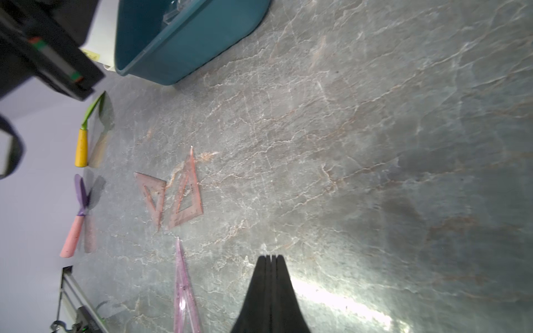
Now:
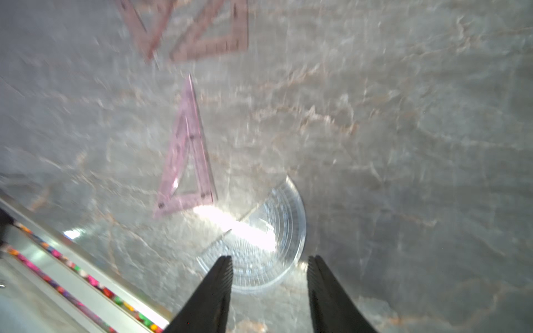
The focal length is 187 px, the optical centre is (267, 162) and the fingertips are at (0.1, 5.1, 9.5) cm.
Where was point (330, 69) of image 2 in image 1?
[250, 223]
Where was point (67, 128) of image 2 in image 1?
[130, 280]
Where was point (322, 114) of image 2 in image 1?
[253, 263]
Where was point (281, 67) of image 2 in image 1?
[223, 225]
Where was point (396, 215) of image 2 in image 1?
out of view
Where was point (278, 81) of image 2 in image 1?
[223, 236]
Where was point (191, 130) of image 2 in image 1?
[183, 280]
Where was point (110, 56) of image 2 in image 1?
[143, 227]
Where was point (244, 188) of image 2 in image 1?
[219, 330]
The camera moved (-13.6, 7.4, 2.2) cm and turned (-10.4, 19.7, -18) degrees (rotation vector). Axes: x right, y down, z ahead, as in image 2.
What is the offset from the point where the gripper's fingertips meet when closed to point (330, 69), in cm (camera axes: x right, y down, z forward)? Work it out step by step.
Same point in image 1: (250, 223)
Lens distortion: small
With the camera's turn undone = (250, 223) rotated by (10.4, -19.7, 18) degrees = (169, 173)
Disparity in x = 169 − 330 = -161 px
Pixels from centre = 169 − 267 = -98 px
Depth = (focal length × move right − pixels from centre × move ahead) / disparity = (187 × (-13.6) − (-98) × 2.2) / (-161) = (-2543.2 − (-215.6)) / (-161) = -2327.6 / (-161) = 14.5 cm
Right of the camera ≈ 4.9 cm
Down from the camera ≈ -6.7 cm
Offset = (right, down, depth) − fingertips = (4.9, -6.7, 14.5) − (0.1, 5.1, 9.5) = (4.8, -11.8, 5.0) cm
Is that point where the fingertips would close? no
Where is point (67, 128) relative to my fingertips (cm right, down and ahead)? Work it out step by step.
Same point in image 1: (130, 280)
Lens distortion: small
With the camera's turn undone = (130, 280) rotated by (10.4, -19.7, 18) degrees = (-27, 204)
Disparity in x = -27 − 67 = -94 px
Pixels from centre = -27 − 267 = -294 px
Depth = (focal length × move right − pixels from centre × move ahead) / disparity = (187 × (-13.6) − (-294) × 2.2) / (-94) = (-2543.2 − (-646.8)) / (-94) = -1896.4 / (-94) = 20.2 cm
Right of the camera ≈ -21.6 cm
Down from the camera ≈ -3.4 cm
Offset = (right, down, depth) − fingertips = (-21.6, -3.4, 20.2) − (0.1, 5.1, 9.5) = (-21.7, -8.5, 10.7) cm
Is that point where the fingertips would close? no
